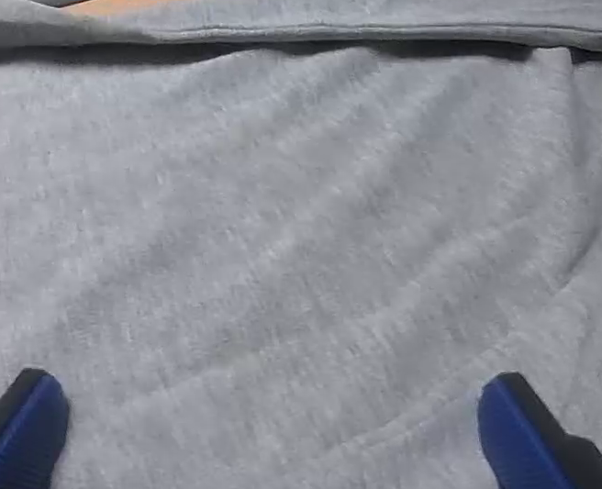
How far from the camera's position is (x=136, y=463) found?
0.371ft

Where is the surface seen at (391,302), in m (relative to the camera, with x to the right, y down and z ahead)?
(0.024, 0.015, 0.145)

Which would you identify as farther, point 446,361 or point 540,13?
point 540,13

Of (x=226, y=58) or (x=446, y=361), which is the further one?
(x=226, y=58)

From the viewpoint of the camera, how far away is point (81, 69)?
17.7cm

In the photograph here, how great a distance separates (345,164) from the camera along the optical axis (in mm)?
167

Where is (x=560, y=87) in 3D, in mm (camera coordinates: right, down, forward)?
(100, -60, 195)

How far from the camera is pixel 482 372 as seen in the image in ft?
0.440

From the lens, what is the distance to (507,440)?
4.18 inches

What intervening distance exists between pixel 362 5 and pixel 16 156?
13.6cm

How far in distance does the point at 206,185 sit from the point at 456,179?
7.7cm

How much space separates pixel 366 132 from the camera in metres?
0.175

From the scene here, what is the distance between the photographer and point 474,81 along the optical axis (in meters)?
0.195

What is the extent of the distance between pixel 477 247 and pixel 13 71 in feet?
0.538

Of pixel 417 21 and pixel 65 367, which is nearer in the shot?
pixel 65 367

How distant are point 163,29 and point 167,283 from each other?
0.094 metres

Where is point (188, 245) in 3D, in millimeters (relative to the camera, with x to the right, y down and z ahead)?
(-30, 0, 147)

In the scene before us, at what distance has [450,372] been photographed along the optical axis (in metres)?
0.136

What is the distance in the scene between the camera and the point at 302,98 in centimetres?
17.9

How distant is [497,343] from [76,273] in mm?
111

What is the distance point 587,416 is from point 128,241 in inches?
5.18
